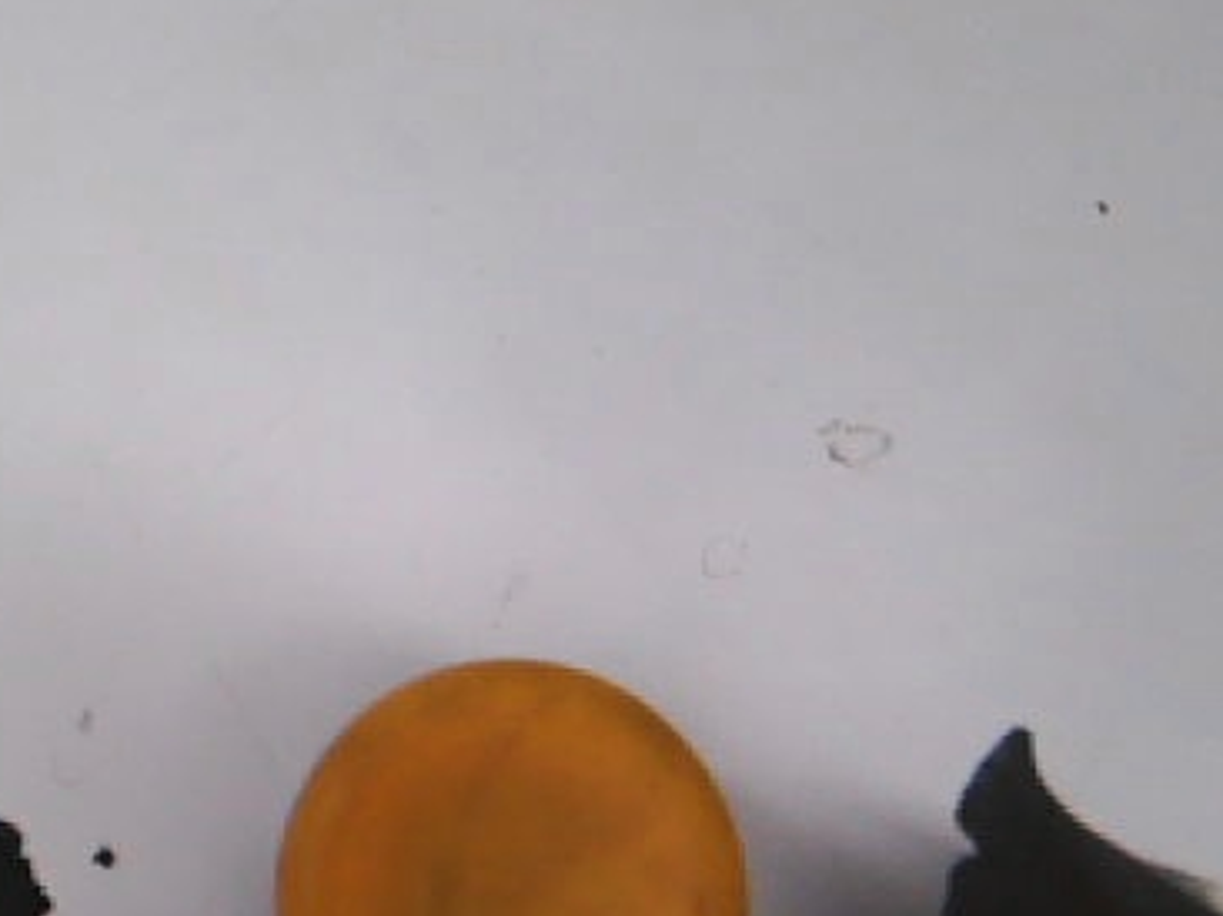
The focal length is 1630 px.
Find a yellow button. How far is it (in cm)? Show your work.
Pixel: (509, 870)
Edges: (279, 905), (746, 905)
Size in the image = 746 − 279 = 467 px
Real size ≈ 3.8 cm
Depth = focal length × real size ÷ size in the image = 1630 × 3.8 ÷ 467 = 13.3 cm
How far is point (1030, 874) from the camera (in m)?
0.112
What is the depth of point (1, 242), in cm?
21.5
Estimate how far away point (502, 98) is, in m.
0.221
